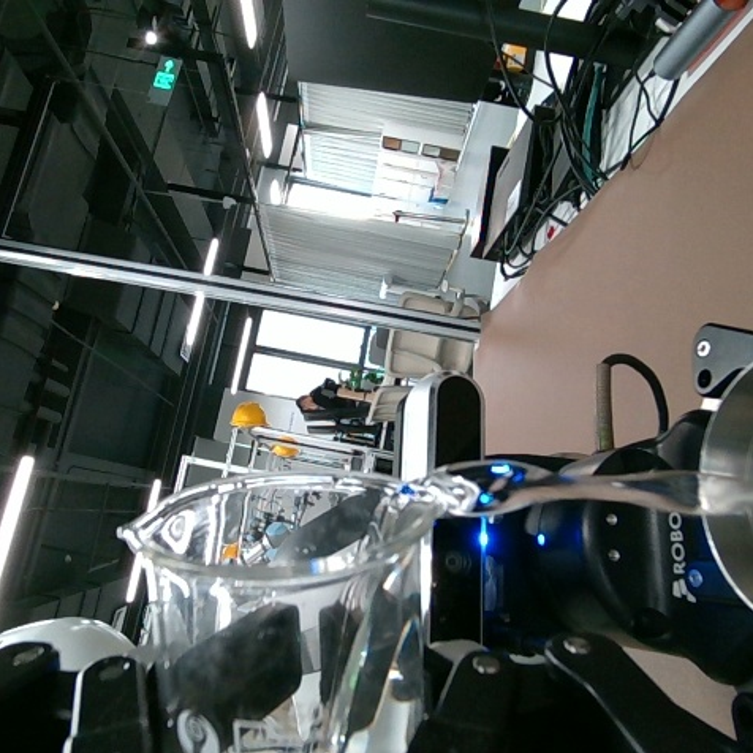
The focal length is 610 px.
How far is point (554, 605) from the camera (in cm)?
20.8
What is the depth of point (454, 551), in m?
0.21
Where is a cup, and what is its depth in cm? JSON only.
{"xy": [285, 576], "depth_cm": 9.6}
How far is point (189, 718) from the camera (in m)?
0.09
